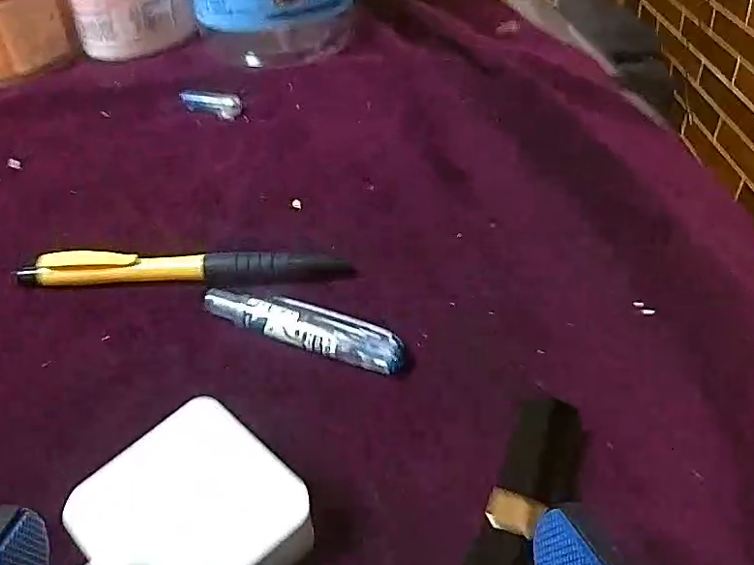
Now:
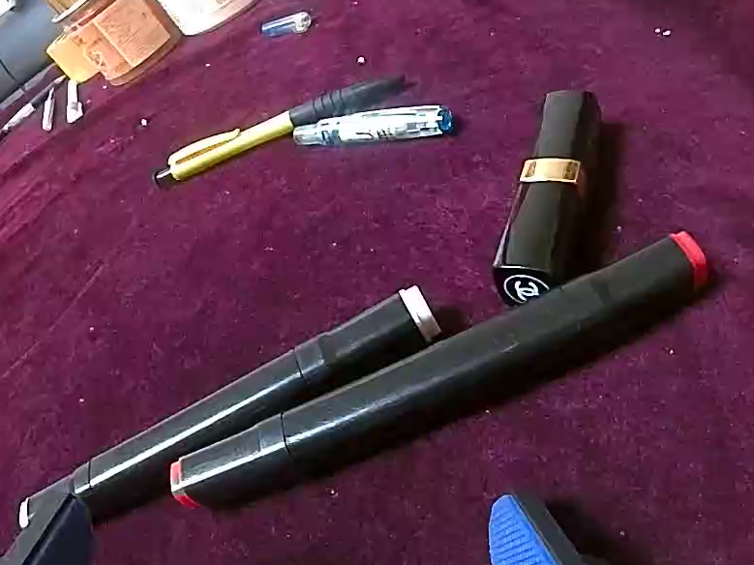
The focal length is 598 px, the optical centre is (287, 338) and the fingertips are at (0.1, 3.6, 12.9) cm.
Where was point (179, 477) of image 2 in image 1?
out of view
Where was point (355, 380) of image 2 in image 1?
out of view
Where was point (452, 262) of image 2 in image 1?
out of view
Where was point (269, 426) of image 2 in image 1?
out of view
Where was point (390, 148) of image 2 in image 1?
[321, 365]
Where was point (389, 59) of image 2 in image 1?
[329, 216]
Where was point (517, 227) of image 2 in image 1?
out of view
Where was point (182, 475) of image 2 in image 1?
out of view
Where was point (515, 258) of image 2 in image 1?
out of view
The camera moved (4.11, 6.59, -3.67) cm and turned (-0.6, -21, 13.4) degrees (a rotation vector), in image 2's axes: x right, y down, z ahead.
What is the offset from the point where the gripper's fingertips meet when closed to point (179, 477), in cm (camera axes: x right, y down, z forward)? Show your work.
Match in image 1: out of view, so can't triangulate
Depth ≈ 15.4 cm
Right of the camera ≈ -2.9 cm
Down from the camera ≈ 3.7 cm
Offset = (right, down, depth) - fingertips = (-2.9, 3.7, 15.4) - (0.1, 3.6, 12.9) = (-3.0, 0.1, 2.5) cm
Between the fingers? no
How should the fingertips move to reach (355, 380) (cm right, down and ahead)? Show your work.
Match in image 1: out of view, so can't triangulate
Depth ≈ 15.2 cm
Right of the camera = (x - centre x) · depth / focal length = (355 - 287) · 15.2 / 598 = 1.7 cm
Down from the camera = (y - centre y) · depth / focal length = (380 - 338) · 15.2 / 598 = 1.1 cm
Offset = (right, down, depth) - fingertips = (1.7, 1.1, 15.2) - (0.1, 3.6, 12.9) = (1.6, -2.5, 2.3) cm
Between the fingers? no
